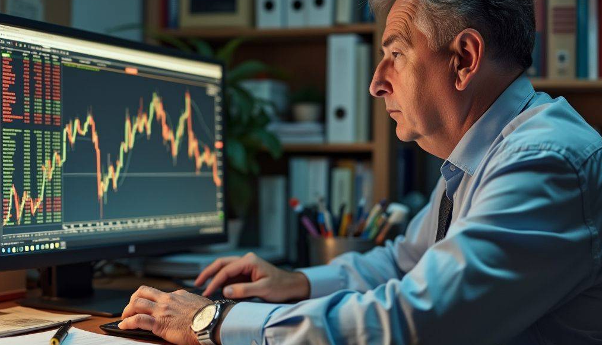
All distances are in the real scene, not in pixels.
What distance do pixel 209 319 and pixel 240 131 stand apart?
0.94m

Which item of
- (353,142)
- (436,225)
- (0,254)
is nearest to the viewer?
(0,254)

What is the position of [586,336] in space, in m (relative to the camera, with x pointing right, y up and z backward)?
(0.39, -0.22, -1.03)

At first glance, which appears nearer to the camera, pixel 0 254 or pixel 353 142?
pixel 0 254

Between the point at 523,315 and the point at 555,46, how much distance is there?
114 cm

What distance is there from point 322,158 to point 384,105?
0.24 meters

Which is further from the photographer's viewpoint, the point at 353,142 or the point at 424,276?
the point at 353,142

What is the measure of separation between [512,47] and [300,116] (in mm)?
956

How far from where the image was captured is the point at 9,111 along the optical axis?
3.73ft

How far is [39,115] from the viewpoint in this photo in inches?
46.8

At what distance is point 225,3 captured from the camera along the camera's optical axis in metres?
2.08

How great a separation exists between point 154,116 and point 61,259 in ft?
1.12

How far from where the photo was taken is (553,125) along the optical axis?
102 cm

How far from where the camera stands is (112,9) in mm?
1986

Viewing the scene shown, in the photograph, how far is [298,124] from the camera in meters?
2.05

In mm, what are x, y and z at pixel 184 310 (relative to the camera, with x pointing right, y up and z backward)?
(-165, -195, -1058)

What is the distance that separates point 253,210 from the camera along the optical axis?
7.24ft

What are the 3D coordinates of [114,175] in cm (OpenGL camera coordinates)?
(-33, -1, -133)

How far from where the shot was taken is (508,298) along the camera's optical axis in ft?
2.92

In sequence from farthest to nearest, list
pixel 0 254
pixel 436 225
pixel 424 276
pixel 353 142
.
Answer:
pixel 353 142
pixel 436 225
pixel 0 254
pixel 424 276

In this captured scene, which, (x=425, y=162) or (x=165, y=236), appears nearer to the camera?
(x=165, y=236)

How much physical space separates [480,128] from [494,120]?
0.08ft

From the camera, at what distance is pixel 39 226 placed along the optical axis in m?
1.19
